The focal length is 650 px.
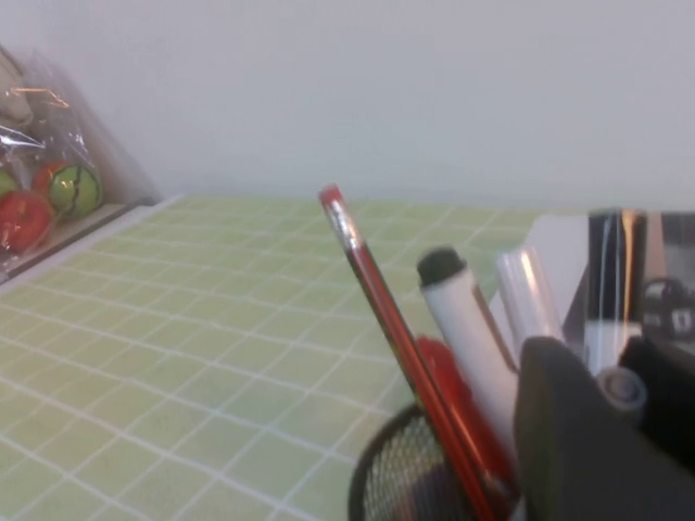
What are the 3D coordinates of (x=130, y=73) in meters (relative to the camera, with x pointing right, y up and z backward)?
(-0.265, 0.249, -0.843)

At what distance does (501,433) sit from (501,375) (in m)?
0.02

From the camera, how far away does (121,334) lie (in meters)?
0.55

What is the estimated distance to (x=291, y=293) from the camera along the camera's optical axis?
54.1cm

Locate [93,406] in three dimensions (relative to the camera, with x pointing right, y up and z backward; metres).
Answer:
(-0.170, -0.096, -0.458)

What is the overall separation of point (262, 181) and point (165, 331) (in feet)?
1.01

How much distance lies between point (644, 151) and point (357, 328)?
0.868 ft

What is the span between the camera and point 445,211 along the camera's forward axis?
62.5cm

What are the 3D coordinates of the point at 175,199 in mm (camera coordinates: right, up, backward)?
(-218, 92, -876)

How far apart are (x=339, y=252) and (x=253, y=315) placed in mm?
109

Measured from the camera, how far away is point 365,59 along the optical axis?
62.2 centimetres

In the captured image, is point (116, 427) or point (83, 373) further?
point (83, 373)

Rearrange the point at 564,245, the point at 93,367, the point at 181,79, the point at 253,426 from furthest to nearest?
the point at 181,79, the point at 93,367, the point at 564,245, the point at 253,426

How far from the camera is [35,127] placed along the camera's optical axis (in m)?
0.98

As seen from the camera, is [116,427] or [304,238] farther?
[304,238]

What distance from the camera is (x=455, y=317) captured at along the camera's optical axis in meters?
0.20

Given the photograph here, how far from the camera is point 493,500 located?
0.19m

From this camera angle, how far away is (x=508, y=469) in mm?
197

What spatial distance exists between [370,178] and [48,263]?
1.269 ft

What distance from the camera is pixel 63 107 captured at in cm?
95.4

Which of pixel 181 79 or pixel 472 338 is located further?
pixel 181 79

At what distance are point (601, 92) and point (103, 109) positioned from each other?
0.67 m

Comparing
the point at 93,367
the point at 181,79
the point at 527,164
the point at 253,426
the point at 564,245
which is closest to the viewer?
the point at 253,426
